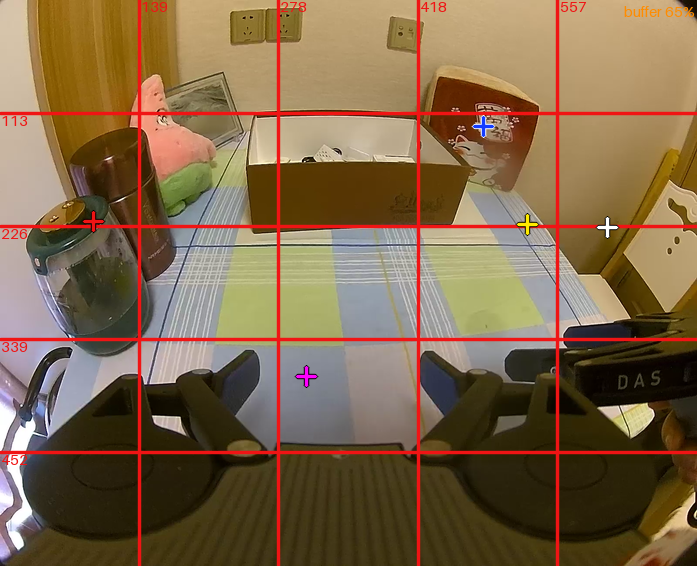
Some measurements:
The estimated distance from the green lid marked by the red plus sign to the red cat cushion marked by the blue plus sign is 68 centimetres.
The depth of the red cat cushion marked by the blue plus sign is 57 centimetres.
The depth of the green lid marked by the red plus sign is 24 centimetres.
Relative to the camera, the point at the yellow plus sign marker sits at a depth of 58 centimetres.
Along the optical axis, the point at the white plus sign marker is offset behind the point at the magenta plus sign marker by 84 centimetres.
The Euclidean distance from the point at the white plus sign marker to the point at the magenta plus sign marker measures 161 centimetres.
